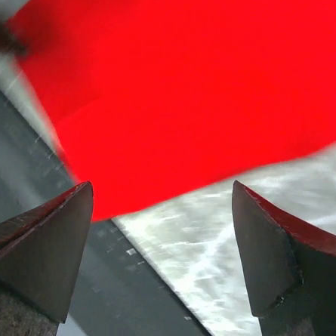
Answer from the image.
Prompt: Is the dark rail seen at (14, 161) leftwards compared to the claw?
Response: Yep

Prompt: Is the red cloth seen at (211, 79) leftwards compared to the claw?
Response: Nope

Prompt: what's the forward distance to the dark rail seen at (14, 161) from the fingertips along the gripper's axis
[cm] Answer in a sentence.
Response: In the gripper's forward direction, the gap from the tips to the dark rail seen at (14, 161) measures 9.8 cm.

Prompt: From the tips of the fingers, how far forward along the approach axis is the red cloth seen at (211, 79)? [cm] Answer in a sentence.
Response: The forward distance from the fingertips along the approach axis to the red cloth seen at (211, 79) is 9.6 cm.

